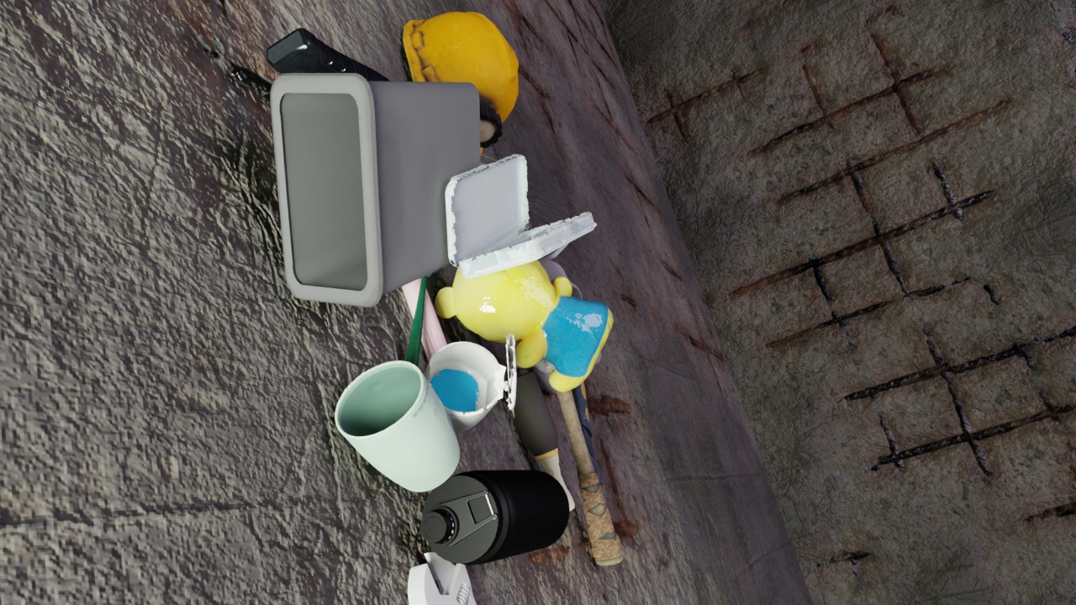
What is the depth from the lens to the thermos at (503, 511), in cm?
76.3
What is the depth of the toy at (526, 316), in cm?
93.8
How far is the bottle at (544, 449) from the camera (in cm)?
99.4
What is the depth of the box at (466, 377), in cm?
74.7
